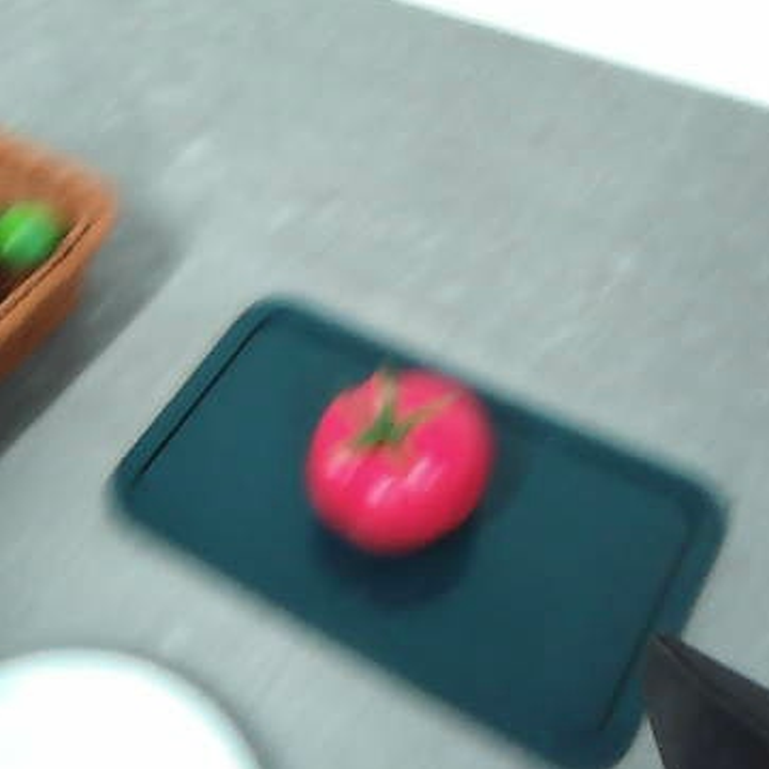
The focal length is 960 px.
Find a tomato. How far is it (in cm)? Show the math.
Position in the image: (402, 449)
Opposite edges: (308, 462), (492, 462)
Size in the image = 492 - 308 = 184 px
True size ≈ 8.0 cm
Depth = focal length · true size / size in the image = 960 · 8.0 / 184 = 41.7 cm
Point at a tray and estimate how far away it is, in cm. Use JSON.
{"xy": [520, 620], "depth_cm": 43.2}
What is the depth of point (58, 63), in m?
0.67
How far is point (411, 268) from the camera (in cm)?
54.9
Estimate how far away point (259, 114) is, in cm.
62.5
